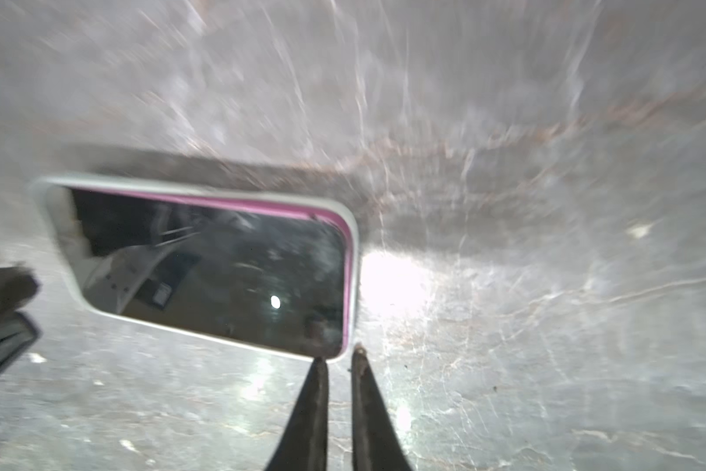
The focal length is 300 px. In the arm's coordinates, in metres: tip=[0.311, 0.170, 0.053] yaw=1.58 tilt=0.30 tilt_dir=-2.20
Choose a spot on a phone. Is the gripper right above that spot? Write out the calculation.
Phone: pixel (235, 266)
Going straight down, the gripper lands at: (355, 301)
Offset right in the image ≈ -0.050 m
Offset up in the image ≈ 0.015 m
Image right, in the arm's axes = (cos(yaw), sin(yaw)) = (cos(1.58), sin(1.58)) = (-0.009, 1.000)
Image up, in the arm's axes = (-sin(yaw), cos(yaw)) = (-1.000, -0.009)
Move = offset right × image right + offset up × image up = -0.050 × (-0.009, 1.000) + 0.015 × (-1.000, -0.009) = (-0.015, -0.050) m
Goal = tip + move = (0.311, 0.170) + (-0.015, -0.050) = (0.296, 0.120) m
Distance to move = √((-0.015)² + (-0.050)²) = 0.052 m
Lined up (within 0.02 m)? 0.052 ≥ 0.02, so no
